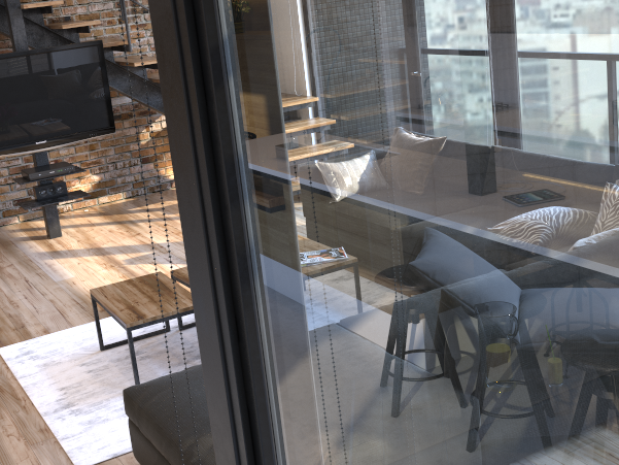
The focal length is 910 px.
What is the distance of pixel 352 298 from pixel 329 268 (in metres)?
0.06

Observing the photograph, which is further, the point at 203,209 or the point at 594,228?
the point at 203,209

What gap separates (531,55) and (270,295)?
2.22ft

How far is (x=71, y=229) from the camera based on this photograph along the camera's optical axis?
24.8 ft

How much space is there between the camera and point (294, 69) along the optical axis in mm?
1123

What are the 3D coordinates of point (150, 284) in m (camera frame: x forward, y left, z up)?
(4.83, 0.84, -0.27)

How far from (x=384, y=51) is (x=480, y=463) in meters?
0.44

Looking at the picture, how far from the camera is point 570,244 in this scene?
776 mm

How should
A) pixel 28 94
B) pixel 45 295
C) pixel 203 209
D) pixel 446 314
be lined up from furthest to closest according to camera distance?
pixel 28 94 → pixel 45 295 → pixel 203 209 → pixel 446 314

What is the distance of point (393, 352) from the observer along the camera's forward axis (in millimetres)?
1072

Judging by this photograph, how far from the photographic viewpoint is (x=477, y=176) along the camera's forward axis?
861 millimetres

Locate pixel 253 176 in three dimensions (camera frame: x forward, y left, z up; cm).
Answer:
(130, 8, 8)

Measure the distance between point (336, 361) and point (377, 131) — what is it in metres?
0.35

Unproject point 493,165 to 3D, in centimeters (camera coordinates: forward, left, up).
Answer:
(84, -17, 6)

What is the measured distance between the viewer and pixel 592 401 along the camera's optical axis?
80 cm

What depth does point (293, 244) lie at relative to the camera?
124 cm

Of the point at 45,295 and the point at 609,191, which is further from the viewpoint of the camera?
the point at 45,295

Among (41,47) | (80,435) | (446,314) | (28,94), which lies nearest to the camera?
(446,314)

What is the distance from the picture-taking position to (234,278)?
1.40 m

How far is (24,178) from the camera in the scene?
703 centimetres

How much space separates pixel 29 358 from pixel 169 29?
396 centimetres

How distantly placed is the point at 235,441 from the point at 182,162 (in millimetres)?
467

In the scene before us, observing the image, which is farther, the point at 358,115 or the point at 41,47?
the point at 41,47
